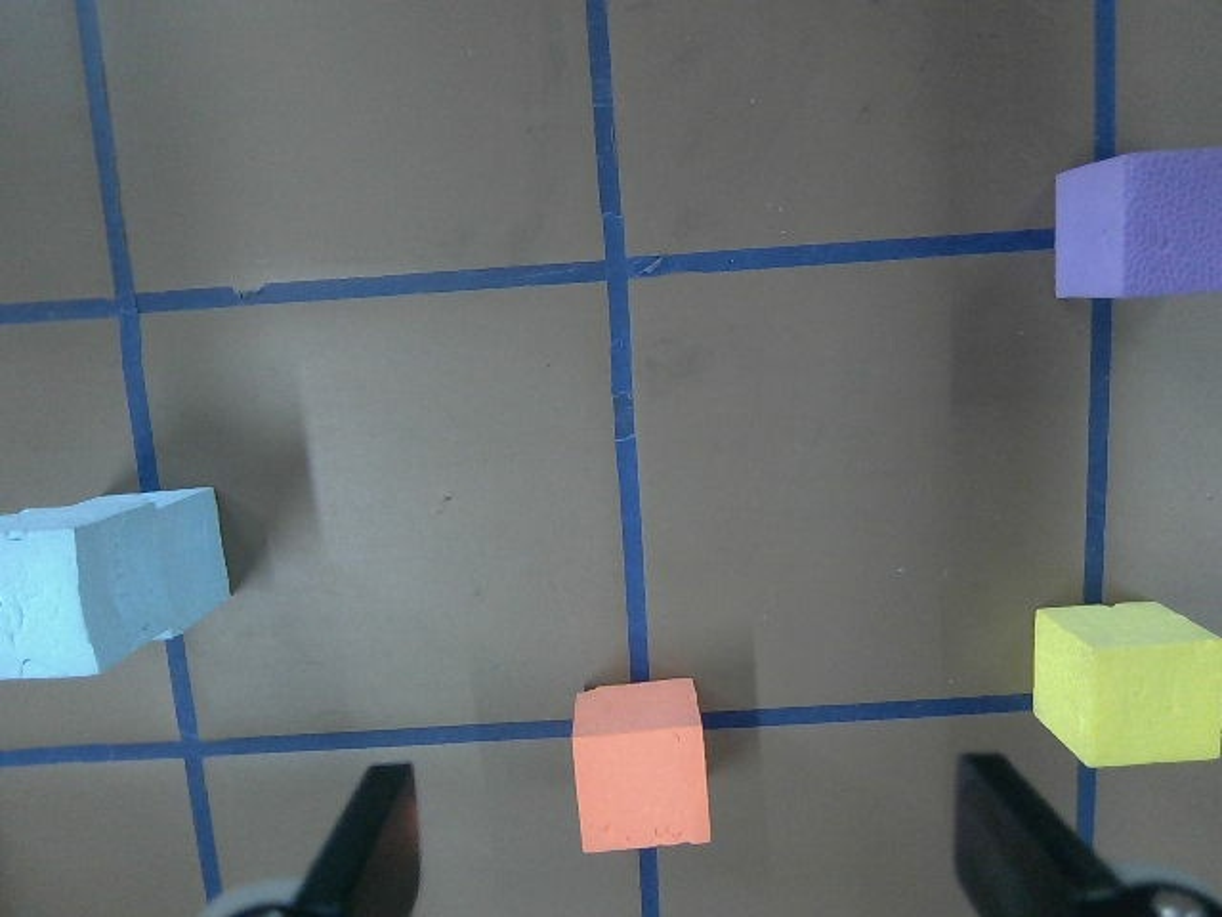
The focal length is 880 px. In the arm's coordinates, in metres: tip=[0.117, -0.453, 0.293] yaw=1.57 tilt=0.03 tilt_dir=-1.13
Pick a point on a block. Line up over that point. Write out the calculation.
Block: at (638, 734)
Where the gripper would land: (654, 512)
Offset right in the picture ≈ -0.009 m
Offset up in the picture ≈ -0.094 m
Picture right, in the arm's axes = (cos(yaw), sin(yaw)) = (cos(1.57), sin(1.57)) = (0.001, 1.000)
Picture up, in the arm's axes = (-sin(yaw), cos(yaw)) = (-1.000, 0.001)
Move = offset right × picture right + offset up × picture up = -0.009 × (0.001, 1.000) + (-0.094) × (-1.000, 0.001) = (0.094, -0.009) m
Target = tip + move = (0.117, -0.453) + (0.094, -0.009) = (0.211, -0.462) m
Distance to move = √(0.094² + (-0.009)²) = 0.094 m
Already lined up (within 0.02 m)? 0.094 ≥ 0.02, so no
